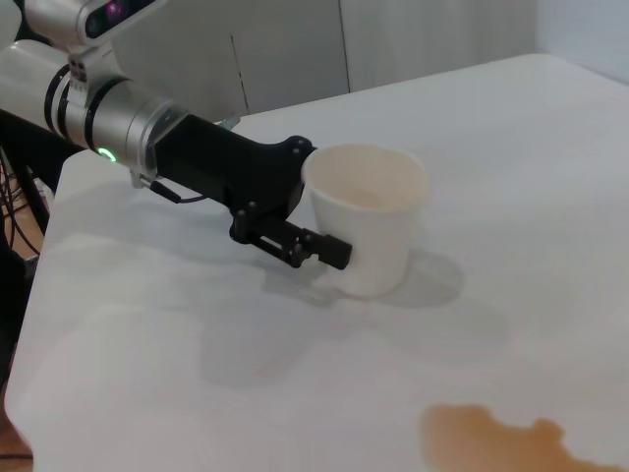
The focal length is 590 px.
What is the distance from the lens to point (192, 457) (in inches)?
12.20

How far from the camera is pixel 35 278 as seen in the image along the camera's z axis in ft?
1.54

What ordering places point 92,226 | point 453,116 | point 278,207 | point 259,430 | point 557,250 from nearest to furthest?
point 259,430 < point 278,207 < point 557,250 < point 92,226 < point 453,116

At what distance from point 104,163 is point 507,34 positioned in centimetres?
85.0

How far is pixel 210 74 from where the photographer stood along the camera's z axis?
2.04m

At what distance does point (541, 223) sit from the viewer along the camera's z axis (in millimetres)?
454

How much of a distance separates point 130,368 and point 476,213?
11.10 inches

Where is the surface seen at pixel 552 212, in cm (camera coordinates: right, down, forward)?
(17.9, -1.9, 46.4)

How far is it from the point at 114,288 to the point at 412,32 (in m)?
1.30

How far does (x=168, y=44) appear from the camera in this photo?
6.410 ft

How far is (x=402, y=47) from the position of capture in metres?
1.63

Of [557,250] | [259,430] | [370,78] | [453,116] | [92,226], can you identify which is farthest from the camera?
[370,78]

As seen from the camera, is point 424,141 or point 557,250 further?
point 424,141

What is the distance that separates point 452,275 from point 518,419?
12.5 cm

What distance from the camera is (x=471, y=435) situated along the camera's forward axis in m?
0.30

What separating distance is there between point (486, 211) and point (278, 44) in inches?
67.06

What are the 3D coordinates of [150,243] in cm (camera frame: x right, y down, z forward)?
(-14.1, 0.5, 49.3)

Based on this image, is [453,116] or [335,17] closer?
[453,116]

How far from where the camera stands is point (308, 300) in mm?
407

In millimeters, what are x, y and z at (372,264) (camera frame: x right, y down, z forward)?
(34, 17, 386)

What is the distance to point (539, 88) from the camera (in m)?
0.68

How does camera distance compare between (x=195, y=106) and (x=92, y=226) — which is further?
(x=195, y=106)

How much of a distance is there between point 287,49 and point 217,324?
179.3cm
